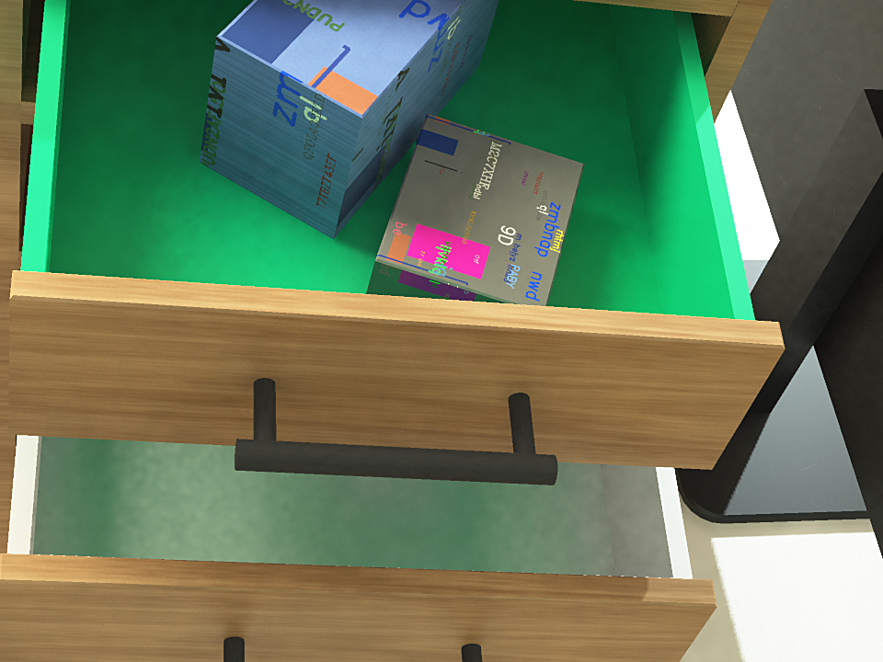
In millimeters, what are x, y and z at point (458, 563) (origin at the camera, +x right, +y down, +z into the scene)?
(7, 100, 771)

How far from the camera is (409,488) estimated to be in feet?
2.588

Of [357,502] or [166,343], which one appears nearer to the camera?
[166,343]

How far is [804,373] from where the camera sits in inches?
50.41

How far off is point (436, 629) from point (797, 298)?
53.8 cm

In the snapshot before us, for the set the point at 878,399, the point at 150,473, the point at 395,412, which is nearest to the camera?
the point at 395,412

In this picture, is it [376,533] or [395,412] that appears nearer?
[395,412]

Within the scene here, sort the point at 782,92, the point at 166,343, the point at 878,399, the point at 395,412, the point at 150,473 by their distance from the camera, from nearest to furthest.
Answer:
1. the point at 166,343
2. the point at 395,412
3. the point at 150,473
4. the point at 878,399
5. the point at 782,92

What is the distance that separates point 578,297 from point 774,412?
549 millimetres

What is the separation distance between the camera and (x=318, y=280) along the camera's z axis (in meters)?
0.718

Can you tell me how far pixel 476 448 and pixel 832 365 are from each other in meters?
0.543

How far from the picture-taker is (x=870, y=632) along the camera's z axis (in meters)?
1.175

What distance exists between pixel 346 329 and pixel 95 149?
0.182 metres

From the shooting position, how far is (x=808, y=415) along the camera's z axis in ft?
4.130

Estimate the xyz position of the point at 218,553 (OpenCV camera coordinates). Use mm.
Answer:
(-94, 94, 751)

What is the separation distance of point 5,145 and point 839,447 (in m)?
0.688

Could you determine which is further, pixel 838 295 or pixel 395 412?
pixel 838 295

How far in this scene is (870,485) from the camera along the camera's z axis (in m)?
1.115

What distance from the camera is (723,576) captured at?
117.8 centimetres

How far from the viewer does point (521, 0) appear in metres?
0.840

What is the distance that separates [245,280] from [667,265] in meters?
0.175

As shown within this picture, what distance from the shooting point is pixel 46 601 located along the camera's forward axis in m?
0.648

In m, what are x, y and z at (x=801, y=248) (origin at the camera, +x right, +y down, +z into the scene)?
(0.232, -0.053, 1.148)
